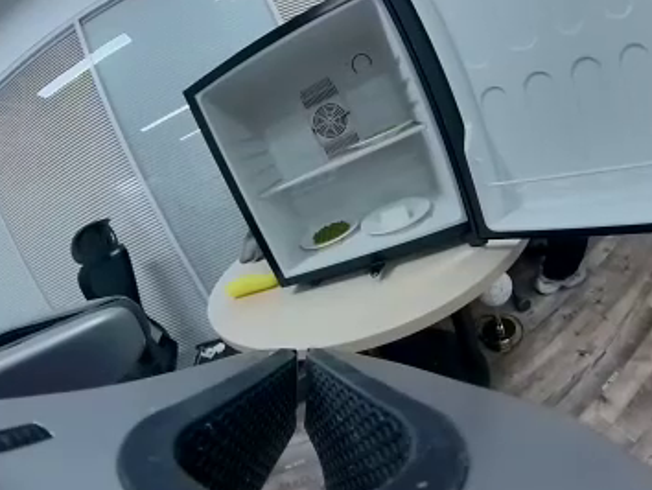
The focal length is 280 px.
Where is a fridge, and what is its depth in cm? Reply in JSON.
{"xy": [542, 63], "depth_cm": 23.8}
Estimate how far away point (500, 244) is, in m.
0.409
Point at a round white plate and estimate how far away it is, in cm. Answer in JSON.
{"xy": [395, 218], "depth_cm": 54.5}
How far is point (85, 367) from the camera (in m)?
0.078
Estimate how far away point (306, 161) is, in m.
0.698
